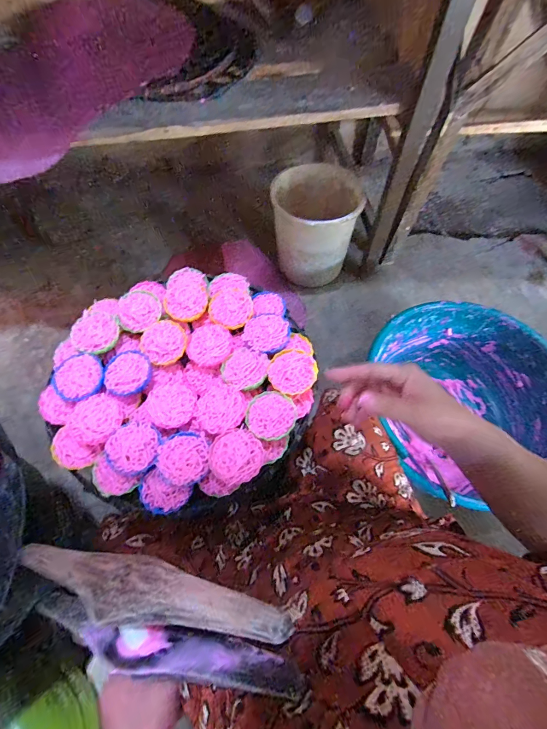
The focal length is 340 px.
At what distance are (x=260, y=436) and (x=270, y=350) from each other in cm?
11.5

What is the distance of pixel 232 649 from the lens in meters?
0.287

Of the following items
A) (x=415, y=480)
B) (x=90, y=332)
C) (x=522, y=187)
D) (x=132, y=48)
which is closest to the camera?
(x=90, y=332)

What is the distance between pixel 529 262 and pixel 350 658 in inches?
47.51

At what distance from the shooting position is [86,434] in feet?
1.323

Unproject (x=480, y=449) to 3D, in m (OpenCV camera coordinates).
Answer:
(0.200, 0.083, 0.332)

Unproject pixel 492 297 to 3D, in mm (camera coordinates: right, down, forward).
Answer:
(647, -197, 1011)

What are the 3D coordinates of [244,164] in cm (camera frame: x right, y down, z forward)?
(-10.4, -71.4, 122.5)

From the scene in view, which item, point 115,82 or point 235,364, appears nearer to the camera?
point 235,364

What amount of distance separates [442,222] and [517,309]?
0.443 meters

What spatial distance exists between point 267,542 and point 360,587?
28.4 centimetres

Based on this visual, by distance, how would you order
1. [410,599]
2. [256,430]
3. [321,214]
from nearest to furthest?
[410,599] → [256,430] → [321,214]

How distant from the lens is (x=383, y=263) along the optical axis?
1.024 m

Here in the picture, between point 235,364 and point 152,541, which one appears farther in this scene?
point 152,541

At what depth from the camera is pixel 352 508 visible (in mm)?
523

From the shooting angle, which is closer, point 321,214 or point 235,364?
point 235,364

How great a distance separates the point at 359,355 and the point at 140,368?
0.649m

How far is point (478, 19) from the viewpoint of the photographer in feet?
1.850

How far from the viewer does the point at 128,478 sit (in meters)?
0.406

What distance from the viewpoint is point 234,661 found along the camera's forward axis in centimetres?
27.9

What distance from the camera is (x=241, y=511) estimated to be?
2.078 feet

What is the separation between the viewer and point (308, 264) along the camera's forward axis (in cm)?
92.2

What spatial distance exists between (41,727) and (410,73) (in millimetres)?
1165
